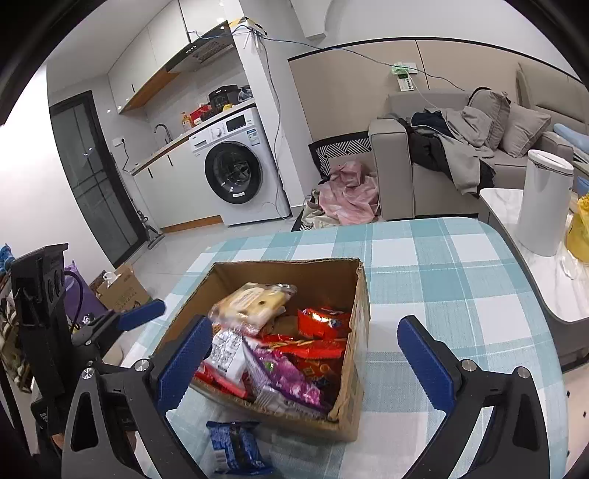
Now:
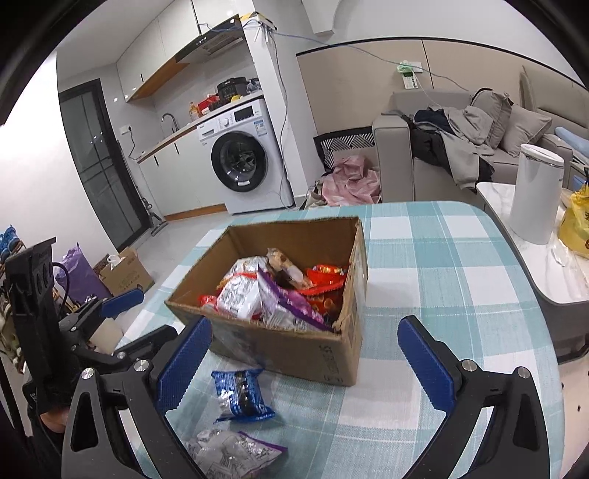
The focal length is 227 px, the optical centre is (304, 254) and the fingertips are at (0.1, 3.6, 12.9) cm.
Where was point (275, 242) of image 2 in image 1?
[266, 278]
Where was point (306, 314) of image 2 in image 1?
[299, 397]
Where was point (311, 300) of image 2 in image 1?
[305, 363]
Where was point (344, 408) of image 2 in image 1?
[345, 462]
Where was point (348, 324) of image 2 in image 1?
[346, 408]
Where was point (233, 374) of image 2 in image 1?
[228, 428]
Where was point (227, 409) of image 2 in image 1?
[224, 464]
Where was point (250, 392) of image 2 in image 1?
[246, 449]
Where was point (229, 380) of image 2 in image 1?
[224, 436]
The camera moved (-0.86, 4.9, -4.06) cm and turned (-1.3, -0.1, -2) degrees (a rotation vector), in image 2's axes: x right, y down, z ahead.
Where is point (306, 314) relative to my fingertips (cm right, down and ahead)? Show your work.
Same point in image 1: (299, 397)
Lens distortion: too large to triangulate
Depth ≈ 18.2 cm
Right of the camera ≈ 0.1 cm
Down from the camera ≈ 5.0 cm
From the fingertips = (right, down, depth) − fingertips = (0.1, 5.0, 18.2) − (0.1, 3.6, 12.9) = (0.0, 1.4, 5.3) cm
Is that point where the fingertips would close? no
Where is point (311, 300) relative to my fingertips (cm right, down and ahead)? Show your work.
Same point in image 1: (305, 363)
Lens distortion: too large to triangulate
Depth ≈ 23.7 cm
Right of the camera = (x − centre x) × depth ÷ focal length = (311 − 304) × 23.7 ÷ 227 = 0.7 cm
Down from the camera = (y − centre y) × depth ÷ focal length = (300 − 254) × 23.7 ÷ 227 = 4.8 cm
From the fingertips = (right, down, depth) − fingertips = (0.7, 4.8, 23.7) − (0.1, 3.6, 12.9) = (0.6, 1.2, 10.8) cm
Is that point where the fingertips would close? no
